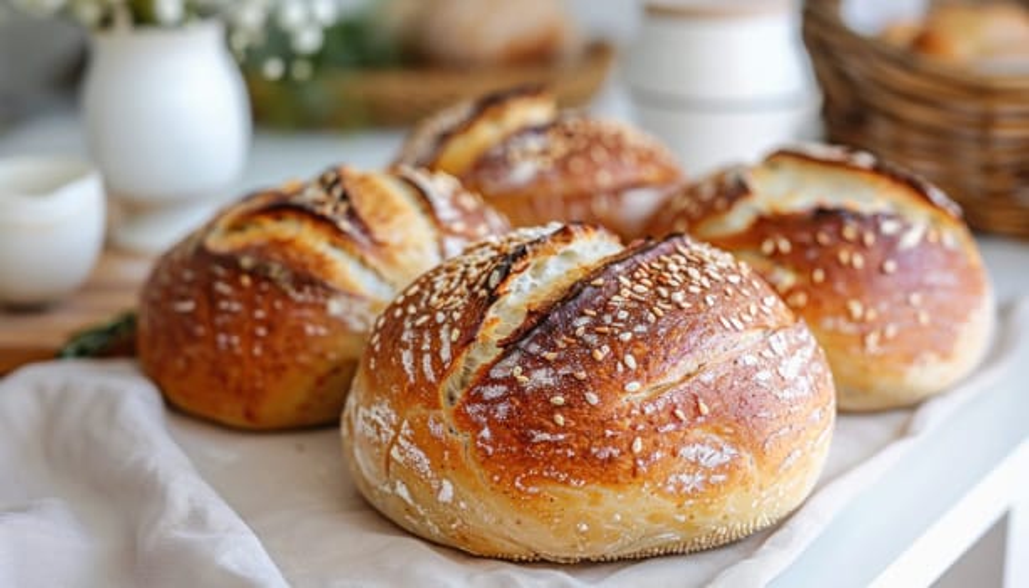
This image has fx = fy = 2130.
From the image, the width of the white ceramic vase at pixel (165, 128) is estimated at 9.3 centimetres.
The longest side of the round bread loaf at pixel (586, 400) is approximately 20.0 centimetres.
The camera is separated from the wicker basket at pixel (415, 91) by 144.2 centimetres.
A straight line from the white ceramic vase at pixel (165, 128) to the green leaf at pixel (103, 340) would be 19.7 centimetres long.
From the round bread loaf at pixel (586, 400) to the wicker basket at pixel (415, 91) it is 61.7 centimetres.
